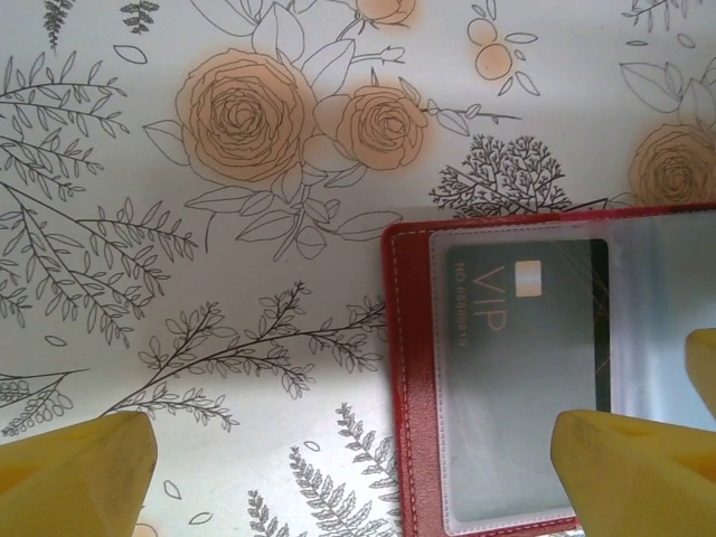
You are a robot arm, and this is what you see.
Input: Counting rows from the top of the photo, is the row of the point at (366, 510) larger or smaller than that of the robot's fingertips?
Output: larger
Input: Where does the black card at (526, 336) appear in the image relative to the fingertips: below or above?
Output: above
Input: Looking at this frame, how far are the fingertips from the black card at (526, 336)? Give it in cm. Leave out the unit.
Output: 7
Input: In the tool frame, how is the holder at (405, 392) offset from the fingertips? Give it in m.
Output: right 0.01, down 0.02, forward 0.04
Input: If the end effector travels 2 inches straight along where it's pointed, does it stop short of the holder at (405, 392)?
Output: nope
